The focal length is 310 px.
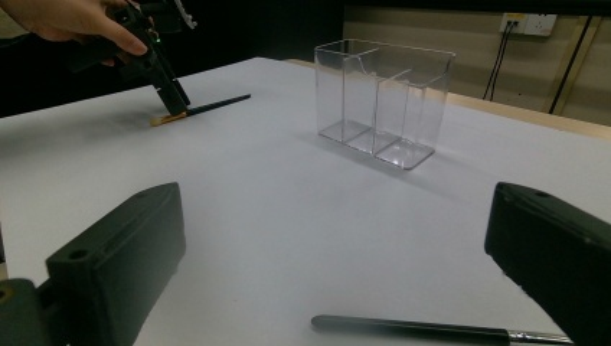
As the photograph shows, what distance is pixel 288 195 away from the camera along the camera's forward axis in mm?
280

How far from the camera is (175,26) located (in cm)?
40.6

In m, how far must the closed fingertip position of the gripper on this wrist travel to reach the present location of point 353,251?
0.121

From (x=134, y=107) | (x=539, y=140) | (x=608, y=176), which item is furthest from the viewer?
(x=134, y=107)

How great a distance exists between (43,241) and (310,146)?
25.3cm

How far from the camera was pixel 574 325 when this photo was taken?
0.069m

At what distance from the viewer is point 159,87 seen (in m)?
0.400

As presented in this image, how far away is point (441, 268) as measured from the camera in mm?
204

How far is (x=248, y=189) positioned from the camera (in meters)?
0.290

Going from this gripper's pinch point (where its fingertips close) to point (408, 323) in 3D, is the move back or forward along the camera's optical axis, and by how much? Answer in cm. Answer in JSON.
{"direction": "forward", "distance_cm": 5.7}

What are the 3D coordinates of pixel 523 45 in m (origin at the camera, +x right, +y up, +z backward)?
(0.876, 0.509, -1.244)

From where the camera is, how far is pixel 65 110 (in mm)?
495

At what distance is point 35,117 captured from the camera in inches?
18.61

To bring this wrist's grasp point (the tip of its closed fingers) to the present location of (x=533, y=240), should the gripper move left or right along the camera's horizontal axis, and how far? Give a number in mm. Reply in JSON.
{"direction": "right", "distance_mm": 47}

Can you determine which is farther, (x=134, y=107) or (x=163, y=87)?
(x=134, y=107)

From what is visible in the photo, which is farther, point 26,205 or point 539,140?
point 539,140

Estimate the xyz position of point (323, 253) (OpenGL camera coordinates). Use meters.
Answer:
(0.013, -0.057, -0.221)

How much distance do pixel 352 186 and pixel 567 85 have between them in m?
1.393

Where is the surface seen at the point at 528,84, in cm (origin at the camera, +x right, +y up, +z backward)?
(93.0, 36.7, -129.5)

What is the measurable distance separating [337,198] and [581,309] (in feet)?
0.685

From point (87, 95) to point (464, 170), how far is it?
972mm

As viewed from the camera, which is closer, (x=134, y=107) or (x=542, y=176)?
(x=542, y=176)

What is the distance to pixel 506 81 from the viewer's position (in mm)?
1343

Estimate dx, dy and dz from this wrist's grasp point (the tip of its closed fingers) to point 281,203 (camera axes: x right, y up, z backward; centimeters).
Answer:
(-2.9, -2.1, -15.8)

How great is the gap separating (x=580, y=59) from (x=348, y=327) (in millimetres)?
1484

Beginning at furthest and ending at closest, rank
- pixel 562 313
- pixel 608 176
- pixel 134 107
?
1. pixel 134 107
2. pixel 608 176
3. pixel 562 313

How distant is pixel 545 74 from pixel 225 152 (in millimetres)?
1421
